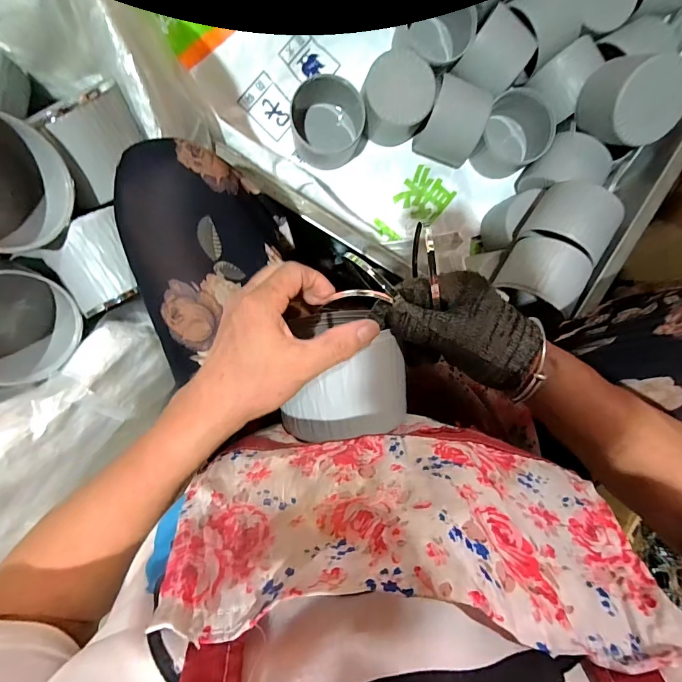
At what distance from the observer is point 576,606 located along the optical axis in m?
0.158

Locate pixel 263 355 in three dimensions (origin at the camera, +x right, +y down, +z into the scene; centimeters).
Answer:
(-4.8, 0.9, 24.6)

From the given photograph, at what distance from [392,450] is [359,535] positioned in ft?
0.235

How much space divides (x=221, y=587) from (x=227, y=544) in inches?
0.90

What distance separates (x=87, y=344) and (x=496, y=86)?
2.146ft

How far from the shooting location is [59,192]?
363 millimetres

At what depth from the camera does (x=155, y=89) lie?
0.376 meters

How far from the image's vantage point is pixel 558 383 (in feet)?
0.891

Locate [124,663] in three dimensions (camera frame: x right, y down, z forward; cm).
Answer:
(-8.1, 12.1, 14.9)

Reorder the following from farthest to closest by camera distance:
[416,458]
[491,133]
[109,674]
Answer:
[491,133], [416,458], [109,674]

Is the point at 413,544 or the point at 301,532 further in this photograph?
the point at 301,532

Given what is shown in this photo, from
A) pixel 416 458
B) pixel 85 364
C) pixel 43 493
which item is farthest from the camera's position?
pixel 85 364

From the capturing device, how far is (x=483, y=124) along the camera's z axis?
576mm

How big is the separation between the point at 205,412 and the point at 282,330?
0.070 meters

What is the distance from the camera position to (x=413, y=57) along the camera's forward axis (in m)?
0.573

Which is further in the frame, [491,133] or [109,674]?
[491,133]

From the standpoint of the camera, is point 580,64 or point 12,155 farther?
point 580,64

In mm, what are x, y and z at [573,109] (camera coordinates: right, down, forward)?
(340, -339, 580)

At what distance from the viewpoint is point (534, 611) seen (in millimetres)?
151

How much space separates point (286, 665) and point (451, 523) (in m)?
0.081

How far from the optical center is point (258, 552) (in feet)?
0.579

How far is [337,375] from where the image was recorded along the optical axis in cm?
27.5

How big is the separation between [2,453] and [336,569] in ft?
1.032
